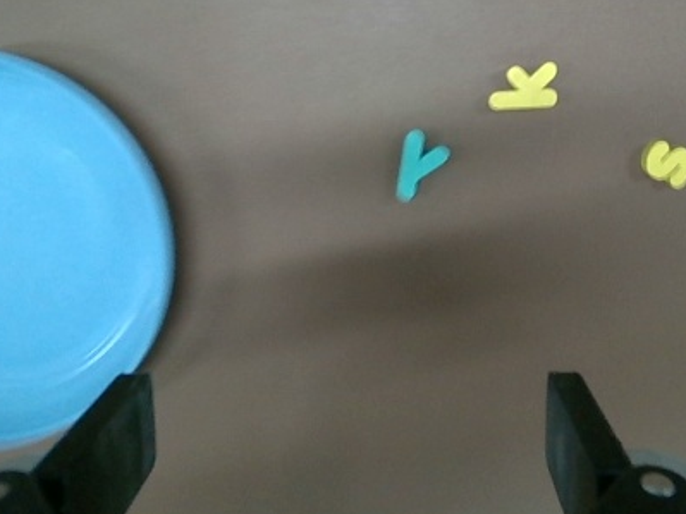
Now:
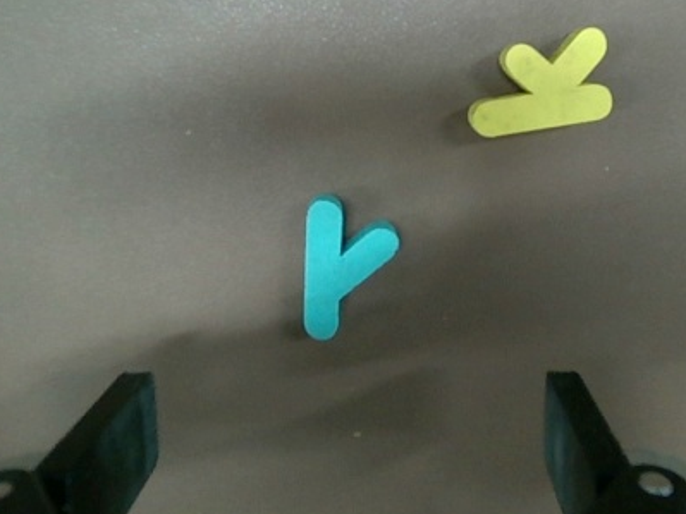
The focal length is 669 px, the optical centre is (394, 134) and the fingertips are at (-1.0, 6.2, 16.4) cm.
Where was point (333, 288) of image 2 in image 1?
[413, 175]
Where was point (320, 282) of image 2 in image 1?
[407, 172]
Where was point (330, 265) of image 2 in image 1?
[414, 164]
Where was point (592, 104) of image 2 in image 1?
[547, 98]
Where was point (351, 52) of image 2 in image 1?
[434, 64]
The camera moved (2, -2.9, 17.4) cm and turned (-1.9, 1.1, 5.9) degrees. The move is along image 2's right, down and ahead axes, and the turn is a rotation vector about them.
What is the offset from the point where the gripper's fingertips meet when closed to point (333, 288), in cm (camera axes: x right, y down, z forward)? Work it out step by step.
Match in image 1: (413, 175)
Lens distortion: small
Without the rotation = (413, 175) rotated by (1.9, -1.1, -5.9) degrees = (403, 151)
Parallax in y = 151 − 288 = -137 px
Pixels from centre = 151 − 134 = 17 px
Depth = (focal length × move down − pixels from centre × move ahead) / parallax = (669 × (-2.9) − 17 × 17.4) / (-137) = (-1940.1 − 295.8) / (-137) = -2235.9 / (-137) = 16.3 cm
Right of the camera = (x − centre x) × depth / focal length = (333 − 394) × 16.3 / 669 = -1.5 cm
Down from the camera = (y − centre y) × depth / focal length = (288 − 134) × 16.3 / 669 = 3.8 cm
Offset = (right, down, depth) − fingertips = (-1.5, 3.8, 16.3) − (-1.0, 6.2, 16.4) = (-0.5, -2.4, -0.1) cm
Between the fingers? no
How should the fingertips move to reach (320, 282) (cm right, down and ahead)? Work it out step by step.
Match in image 1: (407, 172)
Lens distortion: small
Without the rotation = (407, 172) rotated by (1.9, -1.1, -5.9) degrees = (397, 149)
Parallax in y = 149 − 282 = -133 px
Pixels from centre = 149 − 134 = 15 px
Depth = (focal length × move down − pixels from centre × move ahead) / parallax = (669 × (-2.9) − 15 × 17.4) / (-133) = (-1940.1 − 261) / (-133) = -2201.1 / (-133) = 16.5 cm
Right of the camera = (x − centre x) × depth / focal length = (320 − 394) × 16.5 / 669 = -1.8 cm
Down from the camera = (y − centre y) × depth / focal length = (282 − 134) × 16.5 / 669 = 3.7 cm
Offset = (right, down, depth) − fingertips = (-1.8, 3.7, 16.5) − (-1.0, 6.2, 16.4) = (-0.8, -2.5, 0.1) cm
Between the fingers? no
